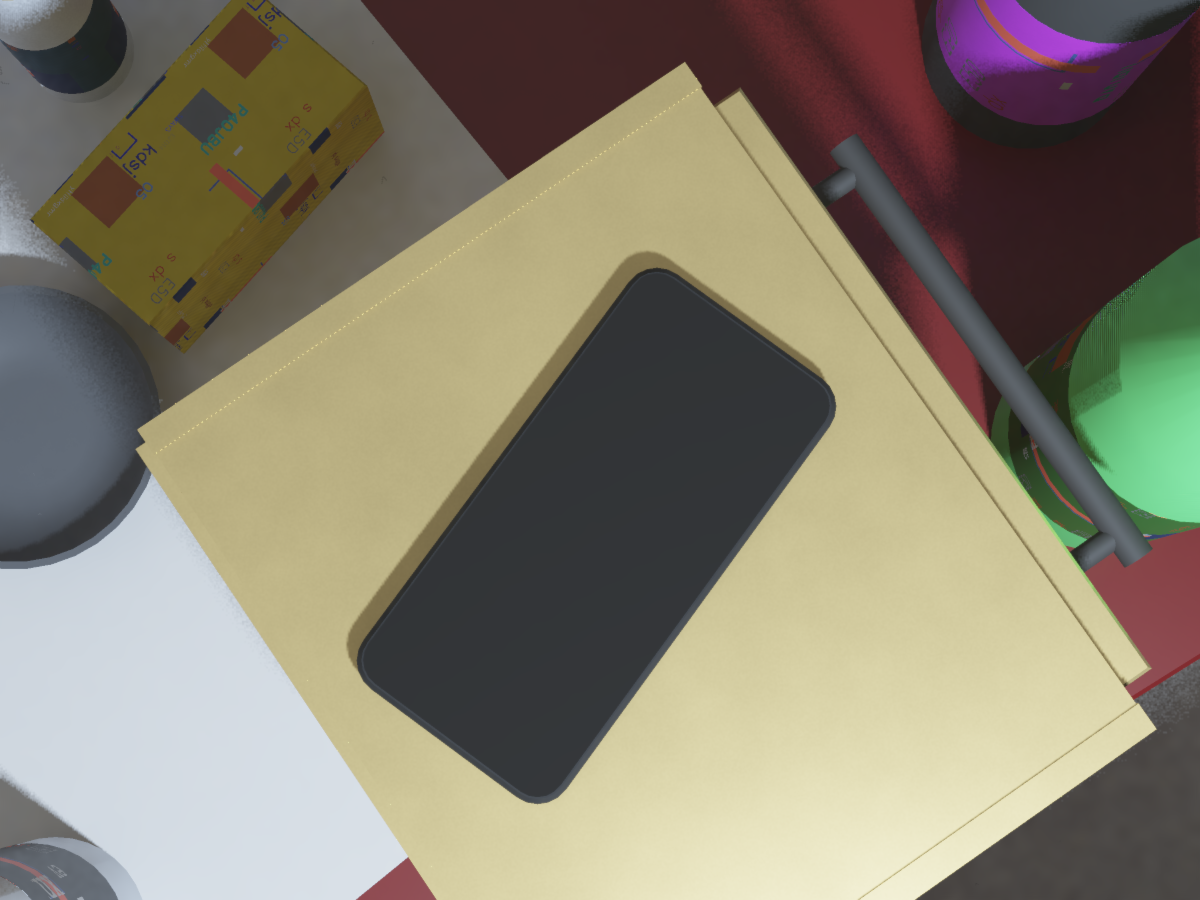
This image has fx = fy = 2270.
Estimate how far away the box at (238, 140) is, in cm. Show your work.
True size ≈ 12.5 cm
Opposite edges: (106, 287), (322, 48)
Size in pixels = √((322 - 106)² + (287 - 48)²) = 322 px
Distance from the camera = focal length · true size / size in pixels = 2270 · 12.5 / 322 = 88.1 cm
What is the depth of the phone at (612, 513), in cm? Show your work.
True size ≈ 14.5 cm
Opposite edges: (444, 742), (750, 327)
Size in pixels = √((750 - 444)² + (742 - 327)²) = 516 px
Distance from the camera = focal length · true size / size in pixels = 2270 · 14.5 / 516 = 63.8 cm
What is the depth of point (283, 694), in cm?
92.8
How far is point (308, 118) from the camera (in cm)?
87.8
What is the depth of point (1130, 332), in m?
0.708
